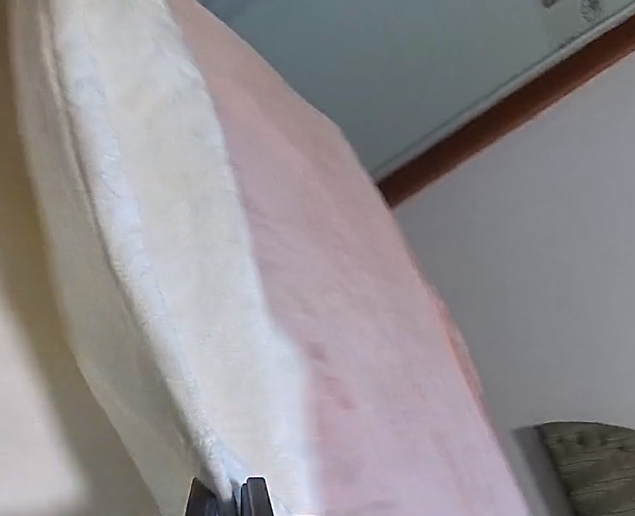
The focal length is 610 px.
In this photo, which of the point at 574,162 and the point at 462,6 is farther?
the point at 574,162

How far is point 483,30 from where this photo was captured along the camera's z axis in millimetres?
1258

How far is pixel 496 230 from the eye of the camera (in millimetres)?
1464

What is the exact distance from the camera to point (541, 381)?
1.317 metres

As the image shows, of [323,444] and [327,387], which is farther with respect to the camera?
[327,387]

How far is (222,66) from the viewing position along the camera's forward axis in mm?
538

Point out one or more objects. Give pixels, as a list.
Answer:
- cream pants (151, 194)

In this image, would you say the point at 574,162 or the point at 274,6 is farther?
the point at 574,162

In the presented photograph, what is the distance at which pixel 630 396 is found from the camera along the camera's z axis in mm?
1212

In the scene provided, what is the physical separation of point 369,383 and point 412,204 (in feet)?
3.922

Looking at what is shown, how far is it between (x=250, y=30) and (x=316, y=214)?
633 millimetres

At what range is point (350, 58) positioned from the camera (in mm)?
1196

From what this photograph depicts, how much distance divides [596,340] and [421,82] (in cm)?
68.7

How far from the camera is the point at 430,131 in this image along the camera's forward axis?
1502 millimetres

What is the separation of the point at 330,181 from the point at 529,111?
1.034 metres

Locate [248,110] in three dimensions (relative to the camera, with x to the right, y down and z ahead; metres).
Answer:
(-0.058, -0.131, 0.533)

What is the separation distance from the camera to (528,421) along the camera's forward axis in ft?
4.273

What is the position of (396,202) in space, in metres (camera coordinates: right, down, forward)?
(0.205, -0.146, 1.593)
